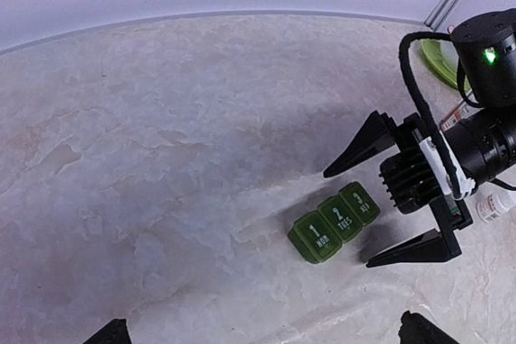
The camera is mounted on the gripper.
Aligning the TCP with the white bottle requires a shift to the right.
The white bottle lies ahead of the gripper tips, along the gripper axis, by 220 millimeters.
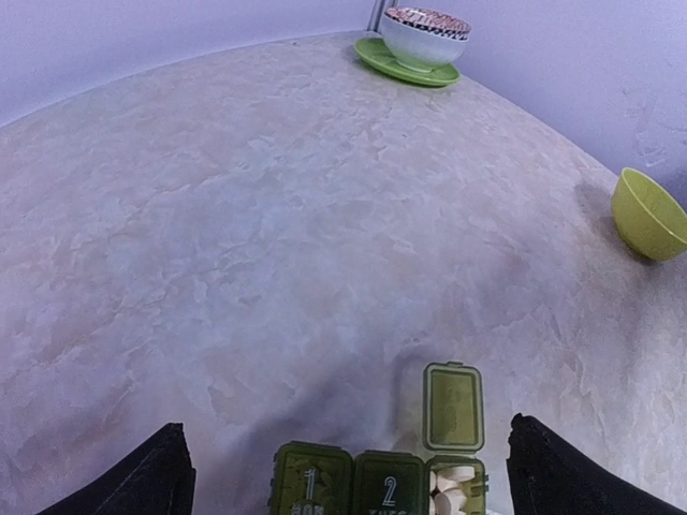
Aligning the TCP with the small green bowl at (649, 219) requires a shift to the right.
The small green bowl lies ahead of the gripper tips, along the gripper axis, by 195 millimeters.
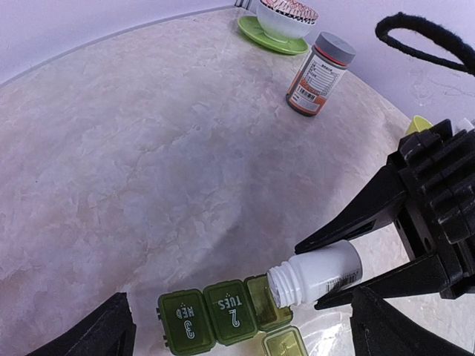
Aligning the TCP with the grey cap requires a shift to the right.
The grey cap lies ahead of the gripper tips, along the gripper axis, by 239 millimeters.
